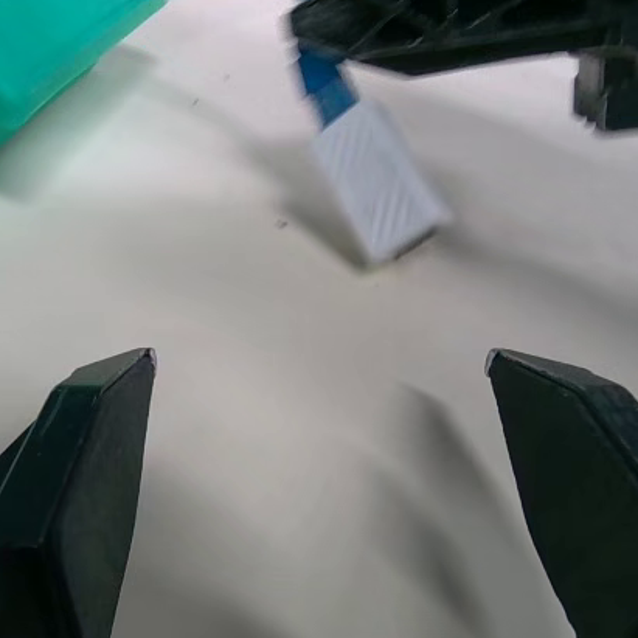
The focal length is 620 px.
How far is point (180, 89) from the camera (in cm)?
22.2
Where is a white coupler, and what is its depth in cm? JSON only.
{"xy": [385, 201], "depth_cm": 14.9}
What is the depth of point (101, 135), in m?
0.189
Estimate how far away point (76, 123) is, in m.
0.193
